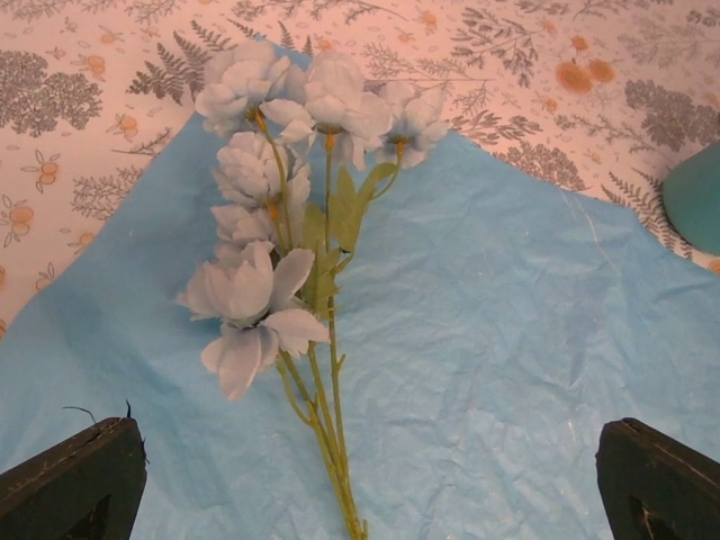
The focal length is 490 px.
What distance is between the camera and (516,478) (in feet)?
1.044

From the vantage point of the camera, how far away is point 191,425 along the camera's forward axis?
0.283m

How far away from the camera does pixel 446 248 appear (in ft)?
1.220

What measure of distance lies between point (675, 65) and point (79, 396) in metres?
0.644

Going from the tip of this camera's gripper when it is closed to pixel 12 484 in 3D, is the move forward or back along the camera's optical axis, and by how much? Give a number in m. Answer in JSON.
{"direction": "back", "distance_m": 0.029}

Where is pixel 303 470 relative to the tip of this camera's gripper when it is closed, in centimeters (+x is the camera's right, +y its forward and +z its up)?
(-3.6, 19.3, -8.5)

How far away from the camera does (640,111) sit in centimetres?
49.0

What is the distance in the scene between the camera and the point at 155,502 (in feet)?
0.865

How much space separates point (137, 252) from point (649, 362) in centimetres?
38.2

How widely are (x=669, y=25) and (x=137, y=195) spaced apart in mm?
611

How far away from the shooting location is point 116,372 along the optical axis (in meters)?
0.282

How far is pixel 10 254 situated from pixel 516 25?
48.7 cm

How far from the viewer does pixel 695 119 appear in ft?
1.663

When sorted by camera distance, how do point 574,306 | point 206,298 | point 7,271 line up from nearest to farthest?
1. point 206,298
2. point 7,271
3. point 574,306

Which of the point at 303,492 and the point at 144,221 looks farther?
the point at 144,221

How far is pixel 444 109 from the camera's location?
0.427m

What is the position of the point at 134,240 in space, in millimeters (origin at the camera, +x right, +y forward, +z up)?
(-146, 315, 19)

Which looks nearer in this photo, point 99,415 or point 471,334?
point 99,415

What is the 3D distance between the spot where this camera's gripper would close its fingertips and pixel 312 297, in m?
0.192

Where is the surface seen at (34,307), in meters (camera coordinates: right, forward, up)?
(-0.187, 0.279, -0.022)

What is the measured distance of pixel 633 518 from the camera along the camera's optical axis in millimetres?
83

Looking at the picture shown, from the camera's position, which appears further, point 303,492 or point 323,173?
point 323,173

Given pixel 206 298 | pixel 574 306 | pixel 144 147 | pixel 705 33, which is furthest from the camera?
pixel 705 33

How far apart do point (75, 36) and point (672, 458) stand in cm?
44.1

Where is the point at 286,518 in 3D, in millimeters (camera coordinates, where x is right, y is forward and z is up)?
(-42, 277, -141)

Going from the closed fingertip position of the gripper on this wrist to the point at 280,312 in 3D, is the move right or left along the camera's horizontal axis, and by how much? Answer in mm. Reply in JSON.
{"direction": "left", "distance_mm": 44}

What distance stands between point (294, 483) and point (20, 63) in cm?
34.5
